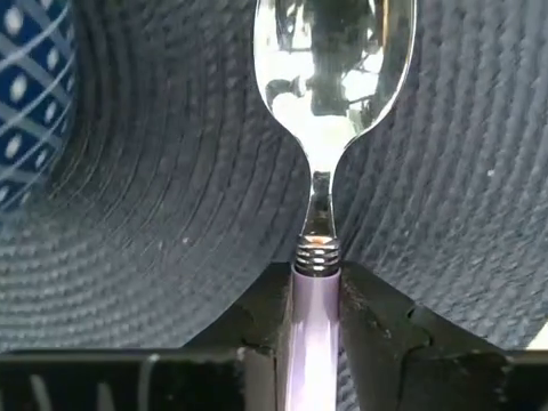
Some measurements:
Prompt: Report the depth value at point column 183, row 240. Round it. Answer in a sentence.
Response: From where the picture was taken, point column 183, row 240 is about 5 inches away.

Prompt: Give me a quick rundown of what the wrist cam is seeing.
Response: A spoon with a shiny bowl and a light purple handle is between the dark gripper fingers, over a grey-blue woven mat with curved ridges. Part of a blue and white patterned object shows at the upper left.

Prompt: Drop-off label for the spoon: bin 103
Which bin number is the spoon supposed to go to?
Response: The spoon goes to bin 103.

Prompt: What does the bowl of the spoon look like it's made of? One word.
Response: Metal

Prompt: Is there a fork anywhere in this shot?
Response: No, no fork in view.

